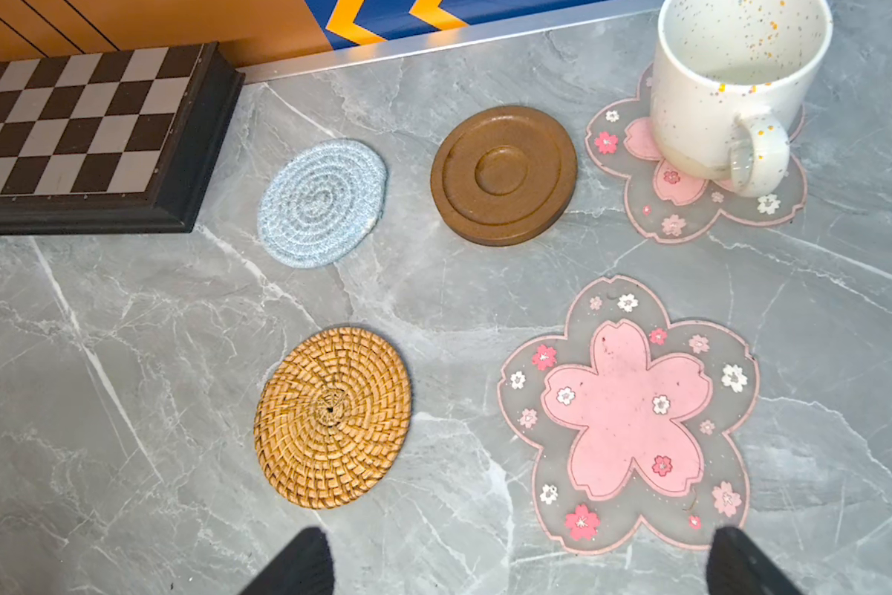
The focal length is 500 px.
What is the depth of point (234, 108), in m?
0.46
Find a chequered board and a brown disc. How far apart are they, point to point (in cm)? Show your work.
Chequered board: at (45, 137), depth ≈ 42.9 cm
Brown disc: at (503, 175), depth ≈ 37.3 cm
Offset across the image ≈ 39.7 cm
Depth offset = 42.9 − 37.3 = 5.6 cm
Straight-line distance = √(offset across the image² + depth offset²) = √(39.7² + 5.6²) = 40.1 cm
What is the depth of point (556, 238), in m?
0.35
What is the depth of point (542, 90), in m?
0.41
